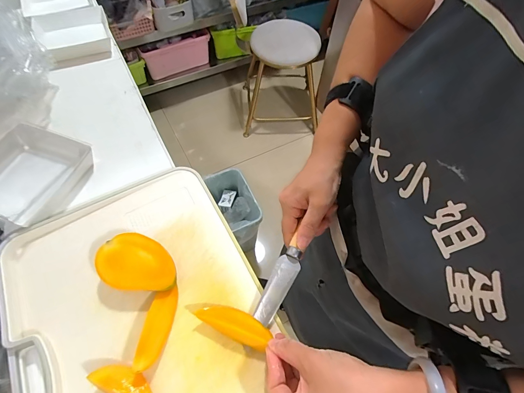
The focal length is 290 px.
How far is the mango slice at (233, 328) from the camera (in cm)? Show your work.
Opposite edges: (197, 309), (267, 345)
True span ≈ 8.5 cm
Span in the image = √((267 - 197)² + (345 - 309)²) = 79 px
Distance from the camera = focal length × true span / span in the image = 290 × 8.5 / 79 = 31.2 cm
